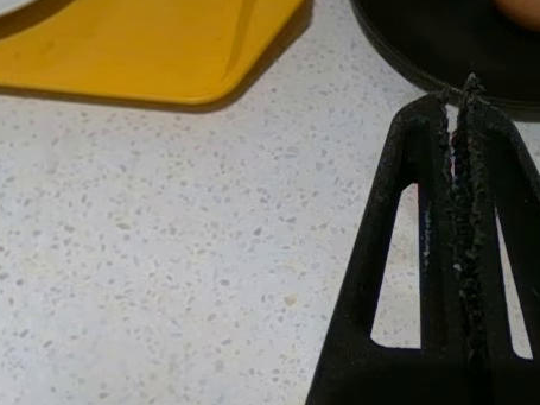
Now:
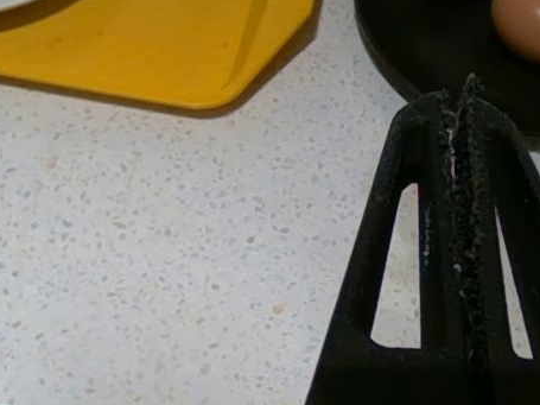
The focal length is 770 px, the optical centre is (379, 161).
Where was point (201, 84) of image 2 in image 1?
[197, 79]
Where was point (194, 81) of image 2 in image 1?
[189, 76]
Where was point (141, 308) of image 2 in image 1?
[150, 308]
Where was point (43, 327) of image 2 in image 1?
[51, 334]
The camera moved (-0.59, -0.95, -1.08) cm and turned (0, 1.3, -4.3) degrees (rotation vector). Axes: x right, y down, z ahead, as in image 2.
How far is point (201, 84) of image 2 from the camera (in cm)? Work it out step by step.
In image 1: (197, 79)
Lens distortion: small
Without the rotation = (197, 79) rotated by (0, -1.3, 4.3) degrees = (185, 64)
Shift in y = 64 - 84 = -20 px
Pixels from centre = 64 - 161 = -97 px
Depth = (focal length * move down - pixels from centre * move ahead) / shift = (770 * (-0.95) - (-97) * (-1.08)) / (-20) = (-731.5 - 104.76) / (-20) = -836.26 / (-20) = 41.8 cm
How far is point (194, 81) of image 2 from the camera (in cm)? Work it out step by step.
In image 1: (189, 76)
Lens distortion: small
Without the rotation = (189, 76) rotated by (0, -1.3, 4.3) degrees = (177, 61)
Shift in y = 61 - 81 = -20 px
Pixels from centre = 61 - 161 = -100 px
Depth = (focal length * move down - pixels from centre * move ahead) / shift = (770 * (-0.95) - (-100) * (-1.08)) / (-20) = (-731.5 - 108) / (-20) = -839.5 / (-20) = 42.0 cm
